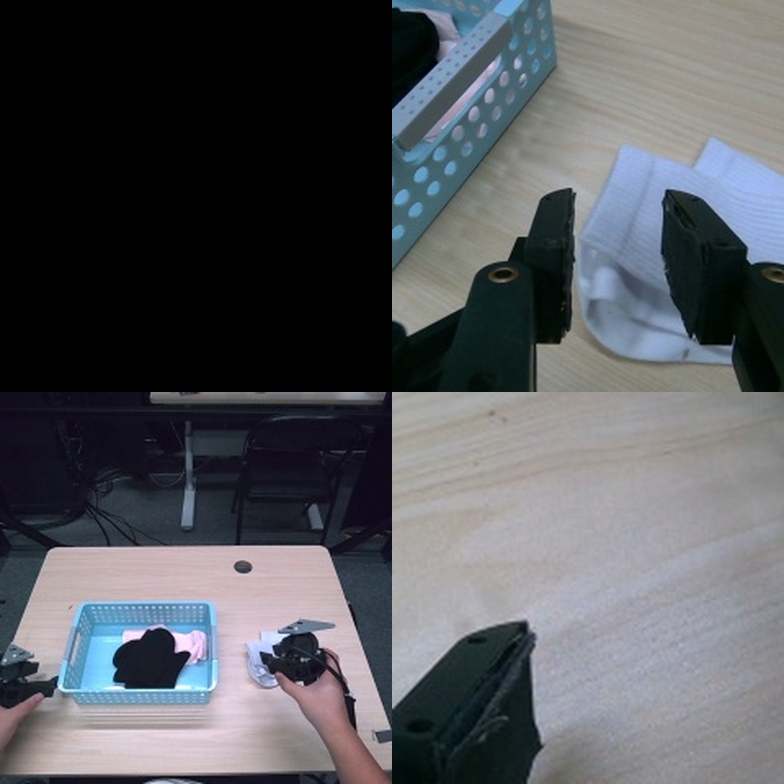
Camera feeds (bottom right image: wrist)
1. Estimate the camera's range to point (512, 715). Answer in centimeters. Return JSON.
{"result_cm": 8.6}
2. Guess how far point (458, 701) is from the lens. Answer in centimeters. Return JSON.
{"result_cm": 7.3}
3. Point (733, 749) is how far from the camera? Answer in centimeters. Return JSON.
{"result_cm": 11.7}
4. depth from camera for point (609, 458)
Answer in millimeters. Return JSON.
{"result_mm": 157}
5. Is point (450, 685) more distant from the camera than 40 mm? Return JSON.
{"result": true}
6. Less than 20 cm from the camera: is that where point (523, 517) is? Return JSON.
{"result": true}
